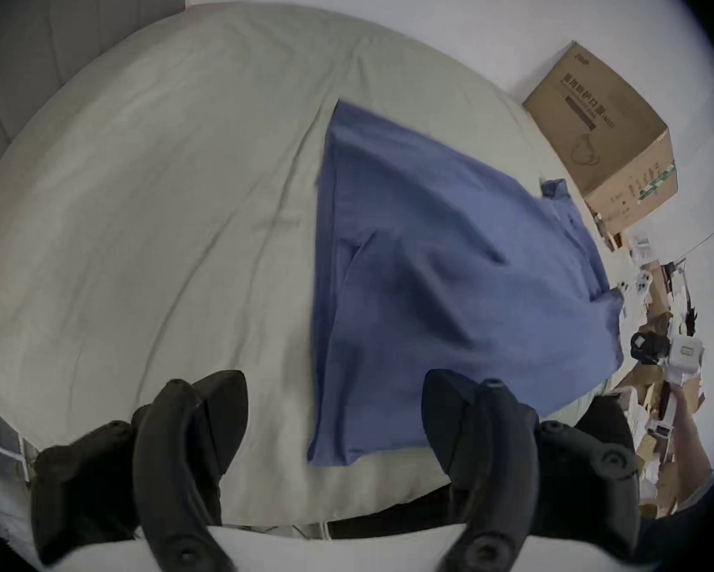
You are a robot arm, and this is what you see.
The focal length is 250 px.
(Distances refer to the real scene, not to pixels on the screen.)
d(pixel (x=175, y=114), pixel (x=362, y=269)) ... 256 mm.
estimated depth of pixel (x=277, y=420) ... 133 mm.
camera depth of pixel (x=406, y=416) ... 158 mm.
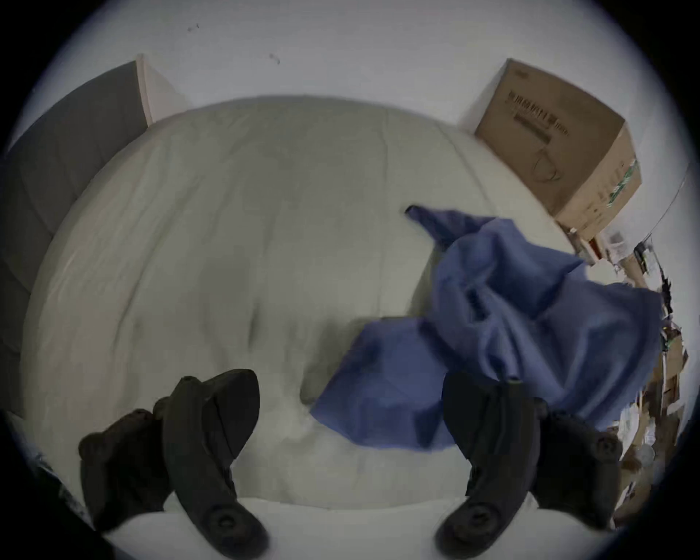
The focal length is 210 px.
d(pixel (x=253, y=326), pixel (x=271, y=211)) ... 127 mm.
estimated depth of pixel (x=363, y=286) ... 176 mm.
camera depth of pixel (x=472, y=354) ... 130 mm.
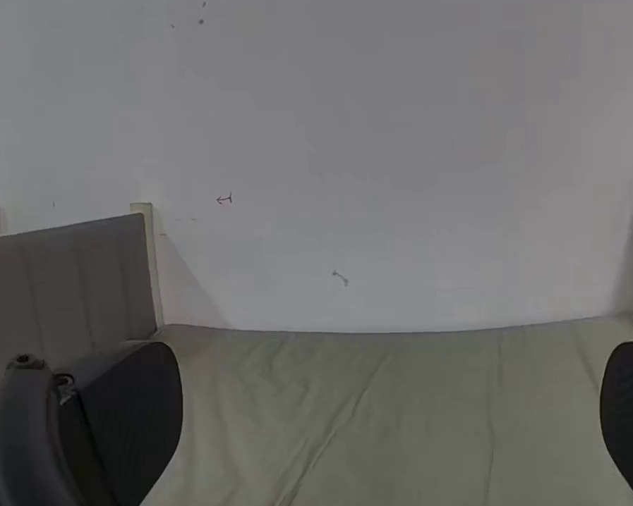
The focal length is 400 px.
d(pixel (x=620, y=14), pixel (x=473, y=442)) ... 1210 mm.
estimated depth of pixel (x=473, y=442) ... 605 mm.
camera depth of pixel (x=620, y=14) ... 789 mm.
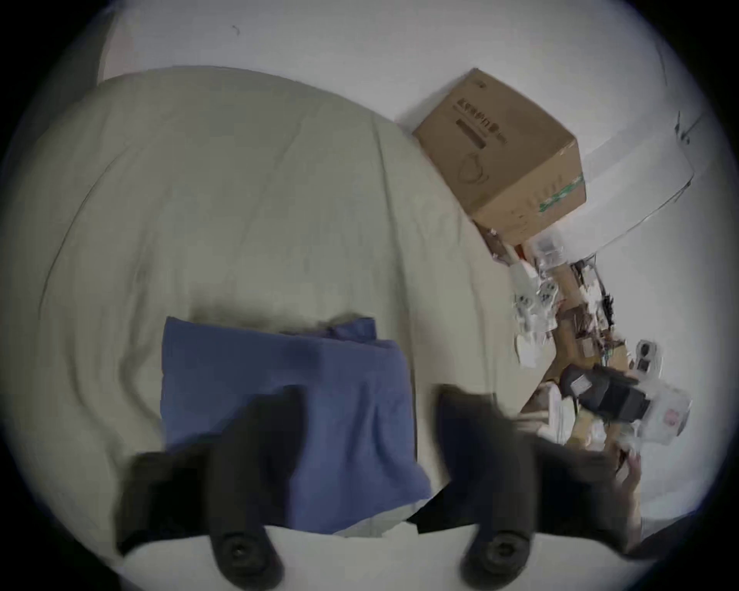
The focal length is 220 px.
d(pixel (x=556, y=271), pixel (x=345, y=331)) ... 1499 mm.
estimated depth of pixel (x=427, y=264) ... 375 mm.
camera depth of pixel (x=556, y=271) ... 1066 mm.
